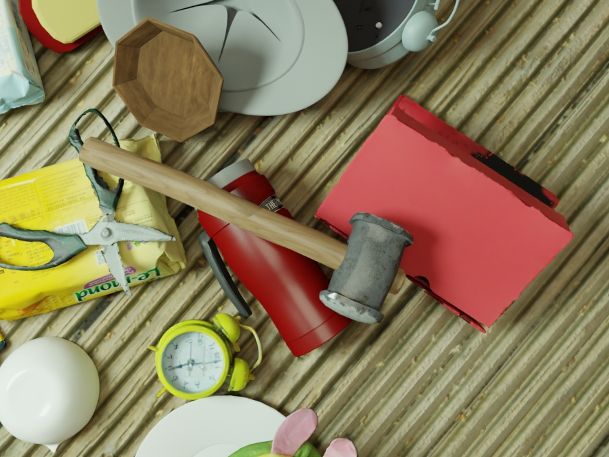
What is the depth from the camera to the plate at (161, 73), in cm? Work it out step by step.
Edges: (132, 29), (204, 130)
Actual size across the view ≈ 13.0 cm
Size in pixels = √((204 - 132)² + (130 - 29)²) = 124 px
Focal length ≈ 630 px
Distance from the camera = focal length × actual size / size in pixels = 630 × 13.0 / 124 = 66.0 cm
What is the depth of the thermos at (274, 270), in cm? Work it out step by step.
Edges: (213, 175), (313, 350)
Actual size across the view ≈ 21.2 cm
Size in pixels = √((313 - 213)² + (350 - 175)²) = 202 px
Distance from the camera = focal length × actual size / size in pixels = 630 × 21.2 / 202 = 66.1 cm
